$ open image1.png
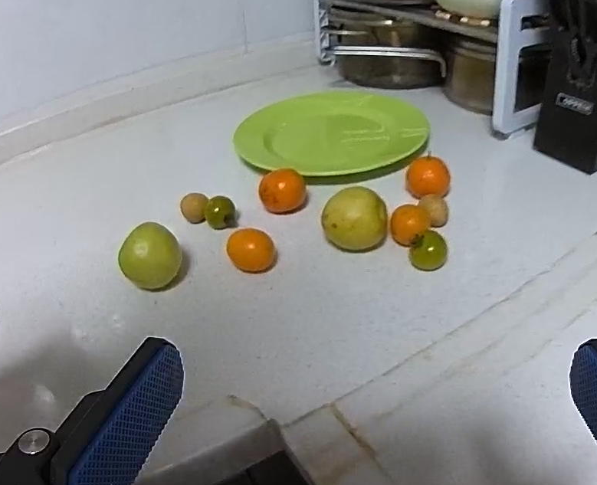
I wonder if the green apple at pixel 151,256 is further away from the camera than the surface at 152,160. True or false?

false

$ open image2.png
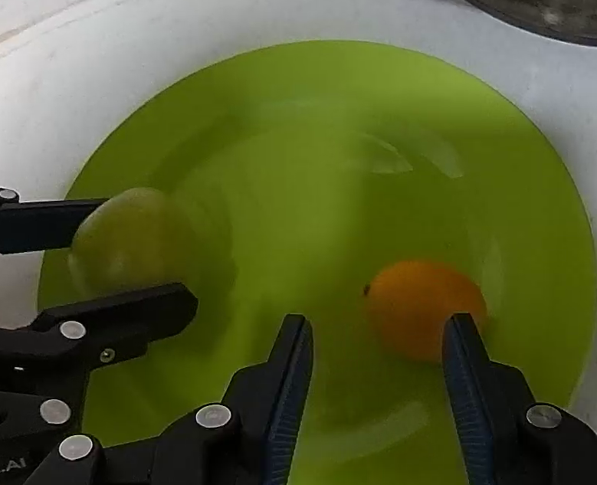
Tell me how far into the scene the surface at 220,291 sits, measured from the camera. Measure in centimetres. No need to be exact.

18 cm

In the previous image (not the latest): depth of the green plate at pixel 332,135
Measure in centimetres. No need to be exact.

54 cm

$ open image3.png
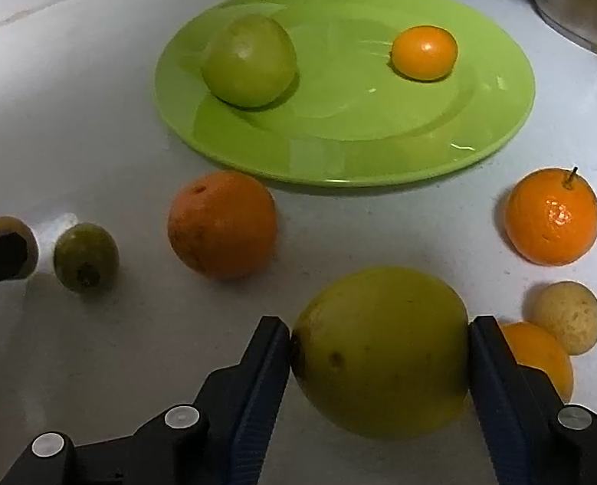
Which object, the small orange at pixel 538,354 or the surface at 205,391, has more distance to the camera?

the small orange at pixel 538,354

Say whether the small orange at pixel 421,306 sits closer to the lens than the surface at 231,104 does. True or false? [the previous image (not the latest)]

true

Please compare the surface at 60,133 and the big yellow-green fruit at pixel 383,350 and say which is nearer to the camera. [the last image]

the big yellow-green fruit at pixel 383,350

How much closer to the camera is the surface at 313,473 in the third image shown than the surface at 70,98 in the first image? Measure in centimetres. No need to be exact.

49 cm

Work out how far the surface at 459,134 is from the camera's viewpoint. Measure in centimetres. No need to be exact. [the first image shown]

52 cm

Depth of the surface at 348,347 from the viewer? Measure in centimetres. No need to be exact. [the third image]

11 cm

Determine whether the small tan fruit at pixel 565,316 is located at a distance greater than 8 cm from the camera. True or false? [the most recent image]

true

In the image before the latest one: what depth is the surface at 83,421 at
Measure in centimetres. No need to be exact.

15 cm

